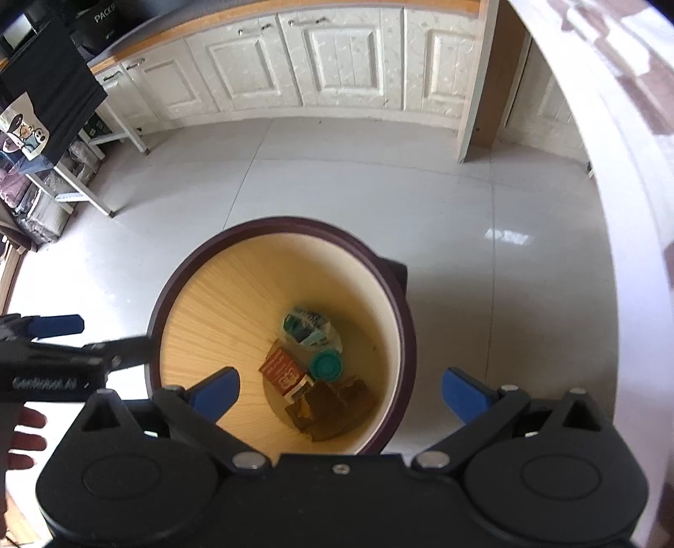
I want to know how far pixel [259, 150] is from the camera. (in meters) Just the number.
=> 0.993
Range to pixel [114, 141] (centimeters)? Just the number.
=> 121.9
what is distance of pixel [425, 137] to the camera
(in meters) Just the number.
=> 0.925
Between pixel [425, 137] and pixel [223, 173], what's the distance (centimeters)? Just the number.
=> 69.9
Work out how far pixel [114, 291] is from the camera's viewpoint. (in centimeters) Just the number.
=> 89.3
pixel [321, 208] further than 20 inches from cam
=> Yes.
